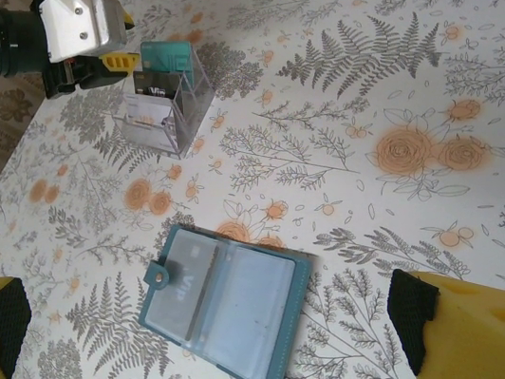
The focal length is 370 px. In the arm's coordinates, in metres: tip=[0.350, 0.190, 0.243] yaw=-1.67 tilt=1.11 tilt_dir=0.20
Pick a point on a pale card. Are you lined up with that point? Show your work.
Pale card: at (183, 280)
Spot straight below the gripper: (379, 354)
Error right in the picture ≈ -0.156 m
Error up in the picture ≈ 0.072 m
Picture right, in the arm's axes = (cos(yaw), sin(yaw)) = (cos(-1.67), sin(-1.67)) = (-0.099, -0.995)
Picture up, in the arm's axes = (-sin(yaw), cos(yaw)) = (0.995, -0.099)
Move = error right * picture right + error up * picture up = -0.156 * (-0.099, -0.995) + 0.072 * (0.995, -0.099) = (0.087, 0.148) m
Goal = tip + move = (0.350, 0.190) + (0.087, 0.148) = (0.437, 0.338) m
Length of the move = sqrt(0.087^2 + 0.148^2) = 0.172 m
Lined up (within 0.02 m)? 0.172 >= 0.02, so no
